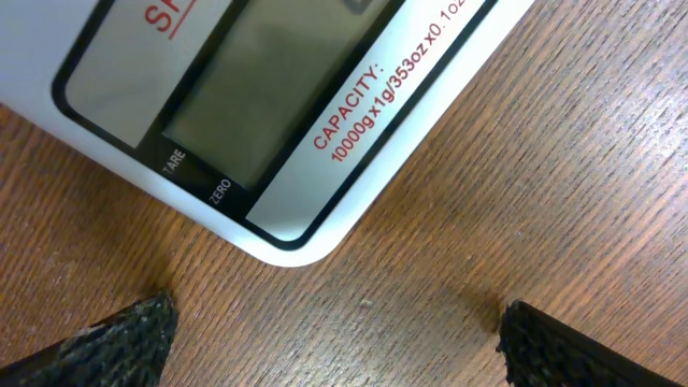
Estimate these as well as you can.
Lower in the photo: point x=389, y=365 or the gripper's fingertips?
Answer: Point x=389, y=365.
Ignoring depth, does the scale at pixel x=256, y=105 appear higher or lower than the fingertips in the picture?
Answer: Higher.
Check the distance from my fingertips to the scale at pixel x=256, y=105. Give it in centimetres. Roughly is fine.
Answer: 6 centimeters.
